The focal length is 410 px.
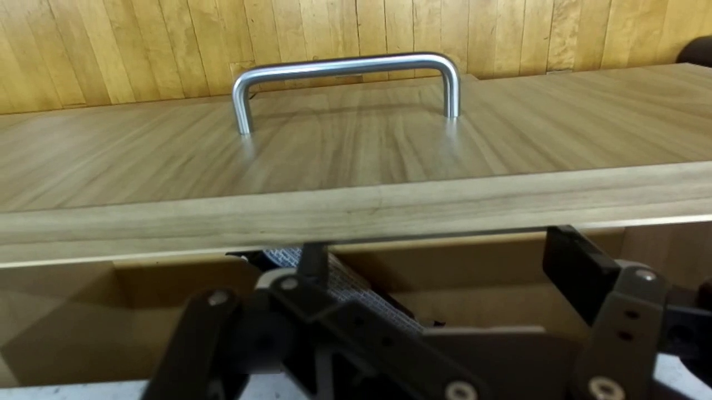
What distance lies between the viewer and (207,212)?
139mm

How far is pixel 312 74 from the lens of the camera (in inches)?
7.61

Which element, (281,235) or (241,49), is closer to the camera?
(281,235)

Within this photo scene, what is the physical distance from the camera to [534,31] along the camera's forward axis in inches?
34.18

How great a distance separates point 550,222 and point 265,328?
0.101 metres

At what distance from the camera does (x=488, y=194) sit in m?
0.139

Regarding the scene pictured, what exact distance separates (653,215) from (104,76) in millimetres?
1060

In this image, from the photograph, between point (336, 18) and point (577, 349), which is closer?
point (577, 349)

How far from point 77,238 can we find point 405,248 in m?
0.183

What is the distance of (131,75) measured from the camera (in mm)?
912

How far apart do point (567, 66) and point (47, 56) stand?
1144 mm

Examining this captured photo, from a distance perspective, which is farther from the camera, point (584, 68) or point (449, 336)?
point (584, 68)

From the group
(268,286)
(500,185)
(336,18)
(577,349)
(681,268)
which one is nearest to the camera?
(577,349)

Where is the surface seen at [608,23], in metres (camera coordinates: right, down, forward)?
(0.526, -0.372, 0.859)

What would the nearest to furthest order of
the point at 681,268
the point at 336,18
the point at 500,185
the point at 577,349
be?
the point at 577,349 < the point at 500,185 < the point at 681,268 < the point at 336,18

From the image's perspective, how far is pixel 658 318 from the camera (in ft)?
0.301

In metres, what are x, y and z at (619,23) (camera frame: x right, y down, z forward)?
(0.548, -0.373, 0.859)

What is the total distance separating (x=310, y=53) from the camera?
89.1cm

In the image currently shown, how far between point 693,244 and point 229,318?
0.233m

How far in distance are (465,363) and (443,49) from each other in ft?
2.931

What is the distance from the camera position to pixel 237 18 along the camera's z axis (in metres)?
0.862

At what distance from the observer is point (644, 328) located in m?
0.089

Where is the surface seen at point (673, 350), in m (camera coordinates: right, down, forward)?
(0.089, 0.043, 0.115)
